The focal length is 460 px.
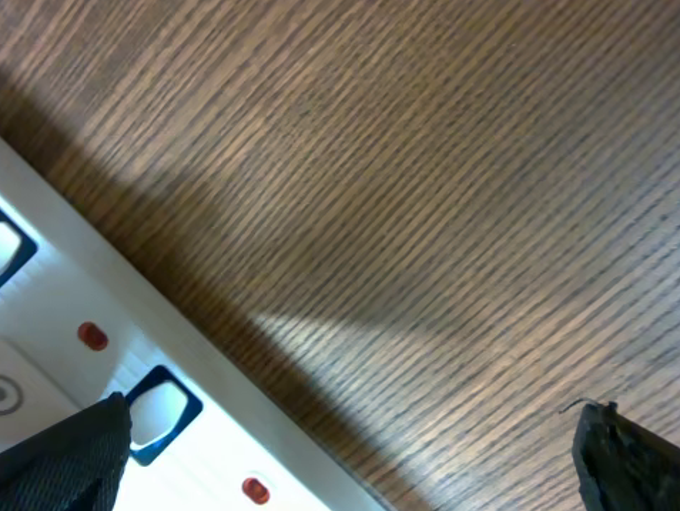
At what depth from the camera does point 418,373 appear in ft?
0.403

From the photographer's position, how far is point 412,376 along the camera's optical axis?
123 mm

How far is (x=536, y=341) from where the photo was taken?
116 mm

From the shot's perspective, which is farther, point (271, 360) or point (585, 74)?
point (271, 360)

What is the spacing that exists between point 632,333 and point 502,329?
0.103ft

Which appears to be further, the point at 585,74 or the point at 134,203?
the point at 134,203

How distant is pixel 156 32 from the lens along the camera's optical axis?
117 millimetres

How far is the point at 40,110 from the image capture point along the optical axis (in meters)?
0.125

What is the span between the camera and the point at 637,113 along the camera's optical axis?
4.01 inches

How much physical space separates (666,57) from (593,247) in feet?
0.145

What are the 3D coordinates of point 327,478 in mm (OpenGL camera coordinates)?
(-3, -59, -122)

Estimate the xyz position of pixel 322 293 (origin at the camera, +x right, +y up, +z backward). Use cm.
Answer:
(-0.4, -1.0, -12.3)

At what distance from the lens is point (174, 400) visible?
11.2 centimetres

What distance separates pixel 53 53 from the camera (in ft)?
0.398

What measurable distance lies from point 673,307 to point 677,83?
0.171 ft

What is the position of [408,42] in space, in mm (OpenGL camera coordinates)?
(16, 50, -108)

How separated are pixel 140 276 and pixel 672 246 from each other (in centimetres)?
13.4

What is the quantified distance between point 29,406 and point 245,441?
0.047m

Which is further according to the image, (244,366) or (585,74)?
(244,366)

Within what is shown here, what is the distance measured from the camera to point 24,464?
0.220 feet
